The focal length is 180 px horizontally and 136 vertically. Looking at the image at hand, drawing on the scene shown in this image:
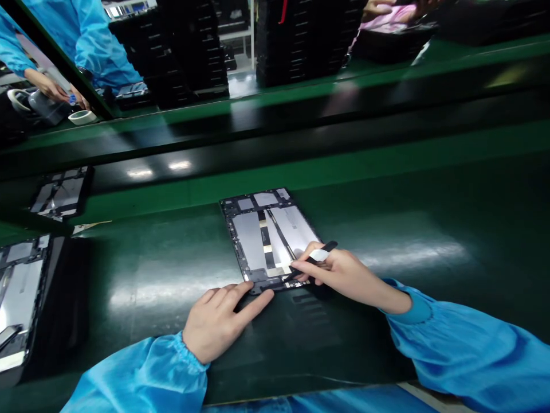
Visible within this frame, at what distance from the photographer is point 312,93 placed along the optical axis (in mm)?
915

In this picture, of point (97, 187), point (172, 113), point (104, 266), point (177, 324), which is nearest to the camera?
point (177, 324)

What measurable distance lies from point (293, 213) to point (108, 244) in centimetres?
40.2

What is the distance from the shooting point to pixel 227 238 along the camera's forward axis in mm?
357

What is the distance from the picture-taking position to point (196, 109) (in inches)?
28.75

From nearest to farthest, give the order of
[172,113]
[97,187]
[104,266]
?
[104,266]
[97,187]
[172,113]

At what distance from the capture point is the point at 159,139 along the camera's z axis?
2.418ft

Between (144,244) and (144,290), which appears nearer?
(144,290)

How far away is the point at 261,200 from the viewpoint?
0.393 metres

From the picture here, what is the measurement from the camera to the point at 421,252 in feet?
1.289

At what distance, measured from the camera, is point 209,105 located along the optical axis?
75.3 cm

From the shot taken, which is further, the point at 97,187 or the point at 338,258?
the point at 97,187

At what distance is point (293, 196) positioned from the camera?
1.351ft

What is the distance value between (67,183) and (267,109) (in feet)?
2.982

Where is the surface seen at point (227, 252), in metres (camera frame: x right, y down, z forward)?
(-0.091, 0.118, 0.343)

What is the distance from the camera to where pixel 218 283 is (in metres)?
0.303

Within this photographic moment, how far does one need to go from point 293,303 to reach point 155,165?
1.180m

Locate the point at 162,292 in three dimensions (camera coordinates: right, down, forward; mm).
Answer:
(-194, 201, 279)

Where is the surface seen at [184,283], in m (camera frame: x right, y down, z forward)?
(-0.160, 0.184, 0.295)

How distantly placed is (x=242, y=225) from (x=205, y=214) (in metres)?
0.101

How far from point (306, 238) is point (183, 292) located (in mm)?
250

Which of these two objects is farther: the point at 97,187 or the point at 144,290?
the point at 97,187

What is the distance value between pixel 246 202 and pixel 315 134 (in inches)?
34.87
